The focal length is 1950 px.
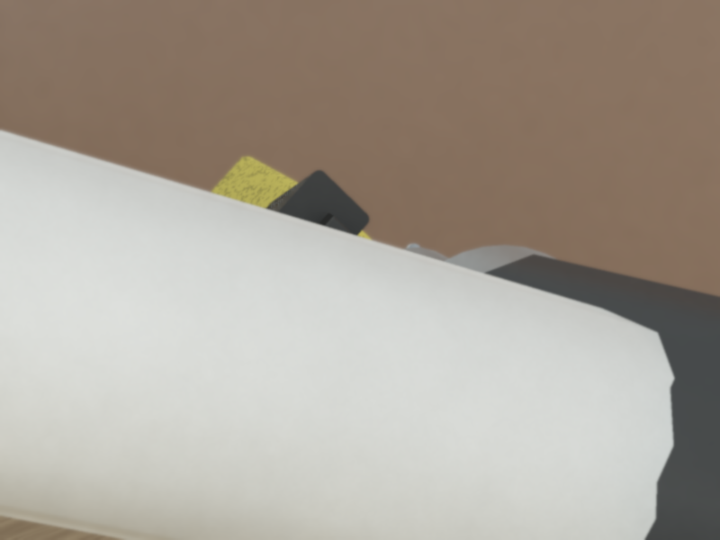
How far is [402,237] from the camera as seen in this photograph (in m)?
3.519

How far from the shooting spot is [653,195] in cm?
301.7

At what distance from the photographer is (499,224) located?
3.308 m

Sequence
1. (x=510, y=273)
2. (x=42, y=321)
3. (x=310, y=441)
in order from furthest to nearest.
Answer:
(x=510, y=273), (x=310, y=441), (x=42, y=321)

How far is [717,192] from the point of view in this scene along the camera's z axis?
2914mm

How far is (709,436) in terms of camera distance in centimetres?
41.3

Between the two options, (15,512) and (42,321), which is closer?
(42,321)

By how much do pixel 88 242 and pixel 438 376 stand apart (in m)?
0.078

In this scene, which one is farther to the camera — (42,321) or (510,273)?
(510,273)

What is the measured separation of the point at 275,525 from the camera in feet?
1.253

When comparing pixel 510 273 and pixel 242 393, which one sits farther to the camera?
pixel 510 273

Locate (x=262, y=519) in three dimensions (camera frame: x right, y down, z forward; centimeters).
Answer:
(-1.9, 4.9, 38.0)

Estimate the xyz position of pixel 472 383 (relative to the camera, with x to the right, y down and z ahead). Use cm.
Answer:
(2.3, 2.3, 39.1)

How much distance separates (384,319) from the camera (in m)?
0.385

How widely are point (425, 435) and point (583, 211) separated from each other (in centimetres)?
278.4

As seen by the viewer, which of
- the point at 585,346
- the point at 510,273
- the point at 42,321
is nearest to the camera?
the point at 42,321

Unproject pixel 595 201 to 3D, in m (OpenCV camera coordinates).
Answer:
(0.376, -0.110, 3.119)

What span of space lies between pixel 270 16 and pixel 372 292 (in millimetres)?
3380

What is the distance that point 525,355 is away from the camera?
402mm

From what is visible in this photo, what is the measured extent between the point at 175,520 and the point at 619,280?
0.141 metres

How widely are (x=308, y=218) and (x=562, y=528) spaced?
21.8 centimetres

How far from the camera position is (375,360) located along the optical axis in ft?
1.246

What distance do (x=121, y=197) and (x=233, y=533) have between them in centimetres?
7.0
